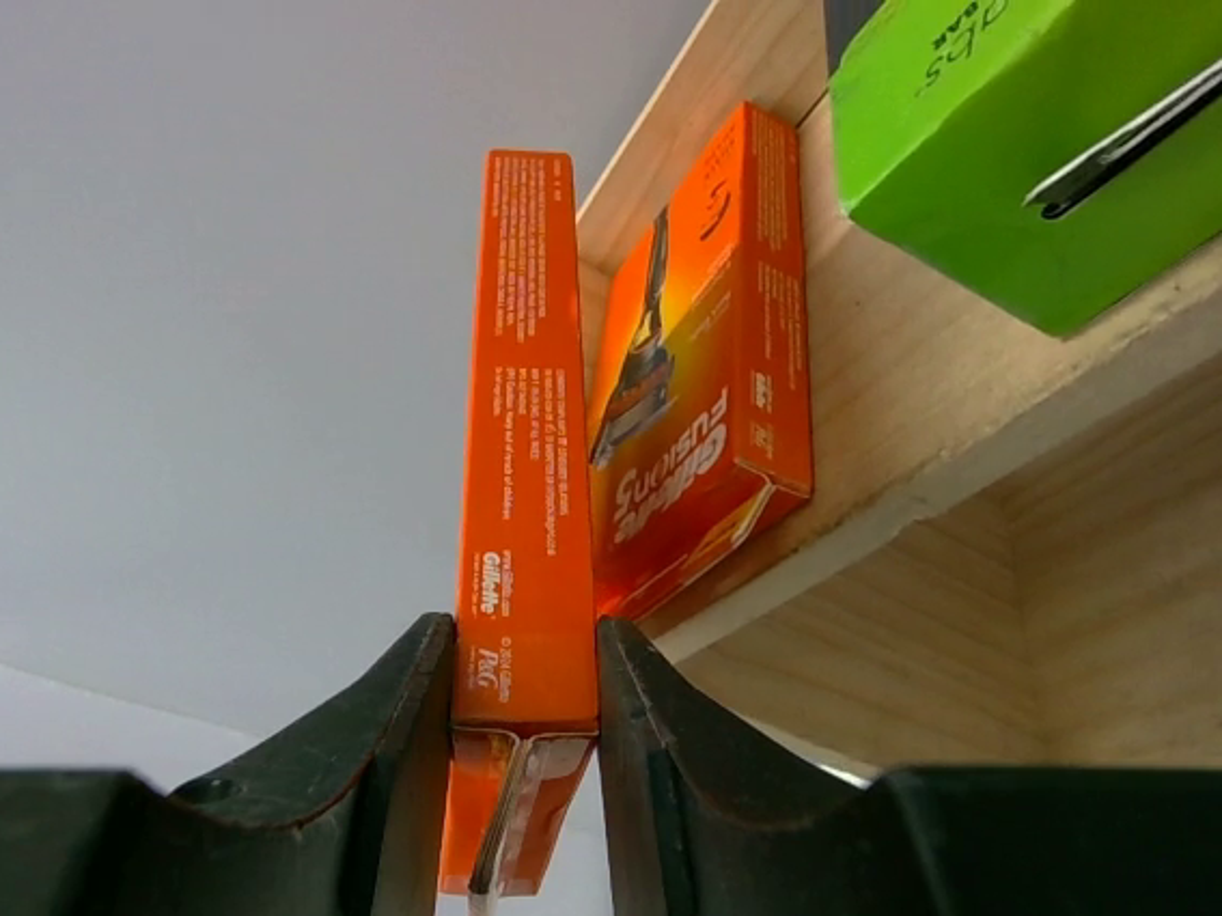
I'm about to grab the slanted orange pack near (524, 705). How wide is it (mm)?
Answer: 22 mm or so.
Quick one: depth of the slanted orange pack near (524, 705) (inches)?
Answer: Looks like 5.1 in.
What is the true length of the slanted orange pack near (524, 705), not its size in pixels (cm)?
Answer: About 17.5 cm.
